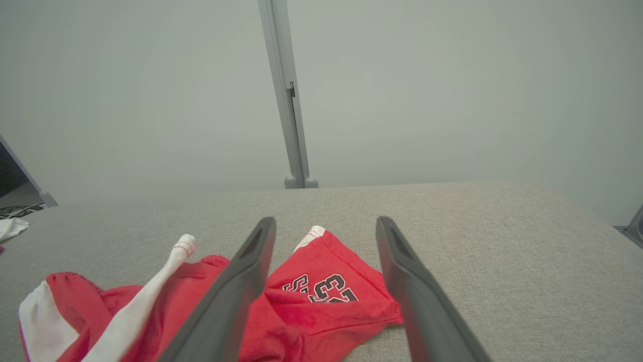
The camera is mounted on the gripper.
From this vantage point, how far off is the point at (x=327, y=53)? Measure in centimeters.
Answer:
I'd say 55.8 cm.
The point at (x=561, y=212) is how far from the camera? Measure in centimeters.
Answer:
Maybe 32.6 cm.
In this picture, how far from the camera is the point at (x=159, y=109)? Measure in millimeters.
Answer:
Around 685 mm.
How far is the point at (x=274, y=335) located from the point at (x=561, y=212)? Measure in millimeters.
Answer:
Straight line: 401 mm.
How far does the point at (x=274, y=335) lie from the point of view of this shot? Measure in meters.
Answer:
Maybe 0.156 m.
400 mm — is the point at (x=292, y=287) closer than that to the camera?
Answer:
yes
